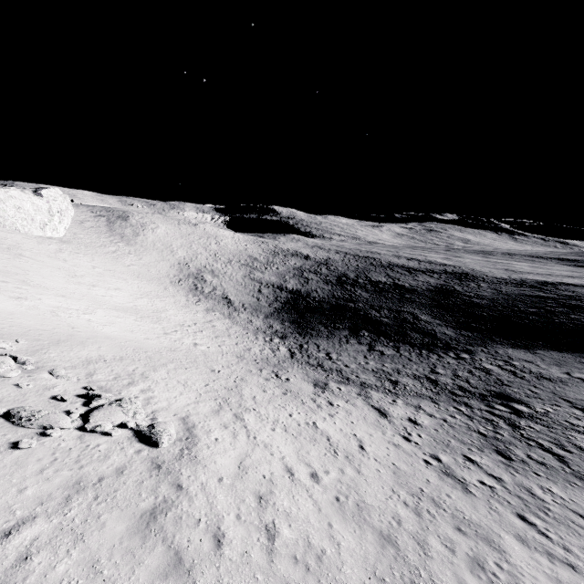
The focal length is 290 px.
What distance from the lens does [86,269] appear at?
4128 centimetres

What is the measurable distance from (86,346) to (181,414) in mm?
10406

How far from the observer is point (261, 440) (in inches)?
541

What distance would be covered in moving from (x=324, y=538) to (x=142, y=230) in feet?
240

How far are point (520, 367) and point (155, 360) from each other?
112 feet

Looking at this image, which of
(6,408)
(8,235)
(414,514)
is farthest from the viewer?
(8,235)

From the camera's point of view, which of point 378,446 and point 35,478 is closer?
point 35,478

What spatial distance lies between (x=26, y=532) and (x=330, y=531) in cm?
769

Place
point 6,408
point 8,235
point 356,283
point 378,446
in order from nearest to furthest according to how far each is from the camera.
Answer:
point 6,408, point 378,446, point 8,235, point 356,283

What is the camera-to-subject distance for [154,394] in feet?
53.7

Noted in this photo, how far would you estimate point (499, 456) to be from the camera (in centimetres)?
1467

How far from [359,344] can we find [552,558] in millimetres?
29667

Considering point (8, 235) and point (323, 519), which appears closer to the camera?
point (323, 519)

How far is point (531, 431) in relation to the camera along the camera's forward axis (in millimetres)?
17531

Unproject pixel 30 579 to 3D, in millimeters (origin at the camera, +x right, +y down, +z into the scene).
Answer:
(-5169, 5692, 5773)

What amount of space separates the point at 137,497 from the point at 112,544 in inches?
63.8

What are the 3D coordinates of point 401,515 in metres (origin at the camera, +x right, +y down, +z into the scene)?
(3.74, 7.59, 9.94)

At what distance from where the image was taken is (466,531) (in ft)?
31.2

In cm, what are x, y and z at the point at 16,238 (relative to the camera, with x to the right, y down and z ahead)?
(-3686, -715, 3912)

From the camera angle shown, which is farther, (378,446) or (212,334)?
(212,334)

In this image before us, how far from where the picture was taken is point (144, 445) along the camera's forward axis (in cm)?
1117

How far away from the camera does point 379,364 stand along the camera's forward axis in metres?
31.4

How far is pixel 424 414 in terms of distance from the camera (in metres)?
19.7
